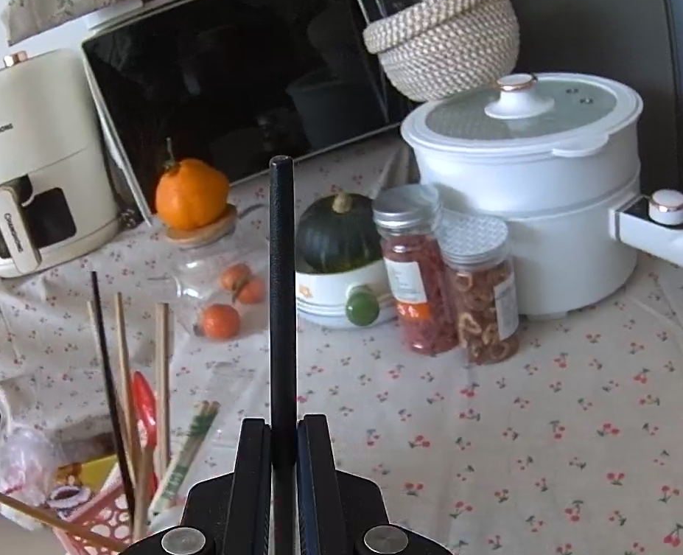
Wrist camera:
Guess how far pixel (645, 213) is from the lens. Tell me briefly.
Roughly 16.1 inches from the viewpoint.
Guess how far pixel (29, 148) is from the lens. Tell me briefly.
Roughly 24.4 inches from the viewpoint.
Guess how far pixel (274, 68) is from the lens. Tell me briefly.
Roughly 25.4 inches from the viewpoint.
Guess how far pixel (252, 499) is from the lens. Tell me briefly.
Roughly 3.5 inches from the viewpoint.
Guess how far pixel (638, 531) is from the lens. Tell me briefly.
Roughly 11.5 inches from the viewpoint.
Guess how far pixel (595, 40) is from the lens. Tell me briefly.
Roughly 25.0 inches from the viewpoint.
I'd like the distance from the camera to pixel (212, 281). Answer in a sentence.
Pixel (212, 281) sits about 23.5 inches away.
